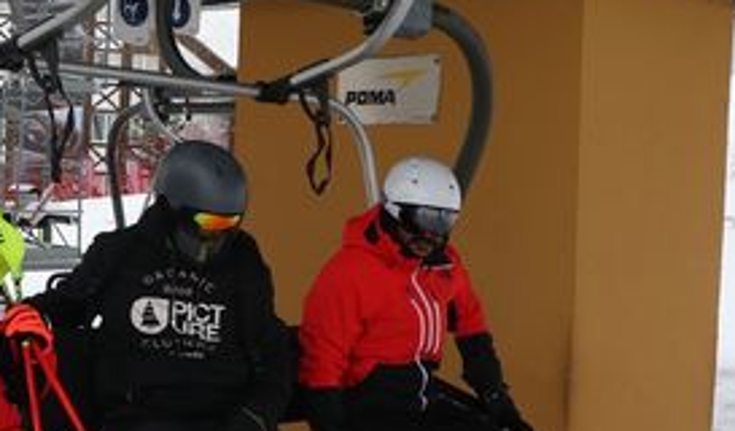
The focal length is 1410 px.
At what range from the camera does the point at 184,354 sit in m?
3.70

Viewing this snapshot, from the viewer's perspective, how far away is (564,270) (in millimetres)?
4702

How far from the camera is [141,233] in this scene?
3734 mm

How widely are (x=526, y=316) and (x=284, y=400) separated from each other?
136 cm

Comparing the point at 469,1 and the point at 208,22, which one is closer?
the point at 469,1

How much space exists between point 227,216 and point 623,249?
1747 millimetres

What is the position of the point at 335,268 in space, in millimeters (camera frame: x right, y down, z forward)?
(-96, 156, 4185)

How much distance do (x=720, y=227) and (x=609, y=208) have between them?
76 cm

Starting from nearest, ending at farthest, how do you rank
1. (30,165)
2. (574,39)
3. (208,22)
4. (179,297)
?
1. (179,297)
2. (574,39)
3. (30,165)
4. (208,22)

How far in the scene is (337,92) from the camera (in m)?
5.48

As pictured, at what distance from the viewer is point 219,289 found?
3.76 metres

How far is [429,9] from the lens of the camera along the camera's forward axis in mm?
3858

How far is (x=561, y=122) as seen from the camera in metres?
4.70

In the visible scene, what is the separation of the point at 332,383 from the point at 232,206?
27.6 inches

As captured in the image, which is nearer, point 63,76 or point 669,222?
point 63,76

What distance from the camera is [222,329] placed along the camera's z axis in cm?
375

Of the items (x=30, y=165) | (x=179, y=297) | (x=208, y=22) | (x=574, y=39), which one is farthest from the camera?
(x=208, y=22)

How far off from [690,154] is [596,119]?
0.62 meters

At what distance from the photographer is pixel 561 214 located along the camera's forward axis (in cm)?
470

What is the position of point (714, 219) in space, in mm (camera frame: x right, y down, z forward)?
(1280, 17, 5298)

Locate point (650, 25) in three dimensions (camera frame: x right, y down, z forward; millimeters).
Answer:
(967, -649, 4929)

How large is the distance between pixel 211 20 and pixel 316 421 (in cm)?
2813
